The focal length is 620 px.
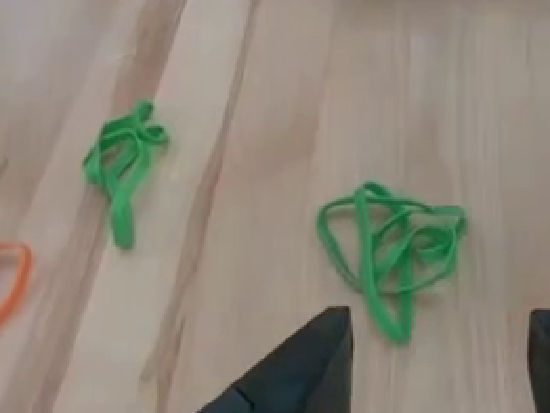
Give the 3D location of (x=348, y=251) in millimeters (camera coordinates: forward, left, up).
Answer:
(281, -34, -21)

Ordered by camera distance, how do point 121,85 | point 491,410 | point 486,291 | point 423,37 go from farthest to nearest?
1. point 121,85
2. point 423,37
3. point 486,291
4. point 491,410

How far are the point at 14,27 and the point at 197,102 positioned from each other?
14.5 centimetres

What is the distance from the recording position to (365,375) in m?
0.248

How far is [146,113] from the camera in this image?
1.148ft

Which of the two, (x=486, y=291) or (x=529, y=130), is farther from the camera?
(x=529, y=130)

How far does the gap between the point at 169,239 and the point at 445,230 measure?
130 mm

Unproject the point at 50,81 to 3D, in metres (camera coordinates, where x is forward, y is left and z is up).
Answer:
(0.385, 0.126, 0.071)

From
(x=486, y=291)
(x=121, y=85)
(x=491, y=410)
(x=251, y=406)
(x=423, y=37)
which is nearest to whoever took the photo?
(x=251, y=406)

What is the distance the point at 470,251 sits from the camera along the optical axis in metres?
0.269

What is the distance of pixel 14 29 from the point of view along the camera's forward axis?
419 millimetres

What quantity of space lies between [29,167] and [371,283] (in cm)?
19.6

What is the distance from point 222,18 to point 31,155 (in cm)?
13.5

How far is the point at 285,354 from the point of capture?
0.085 meters

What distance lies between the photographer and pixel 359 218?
279mm

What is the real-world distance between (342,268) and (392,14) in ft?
0.568

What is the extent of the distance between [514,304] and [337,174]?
0.108 m

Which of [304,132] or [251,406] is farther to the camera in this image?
[304,132]

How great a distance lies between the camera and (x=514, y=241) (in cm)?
26.6

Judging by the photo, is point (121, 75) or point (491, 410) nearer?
point (491, 410)

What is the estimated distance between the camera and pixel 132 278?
298 mm

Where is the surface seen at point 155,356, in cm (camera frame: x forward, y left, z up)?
(27.3, 4.9, -6.4)

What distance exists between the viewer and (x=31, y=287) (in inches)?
12.04
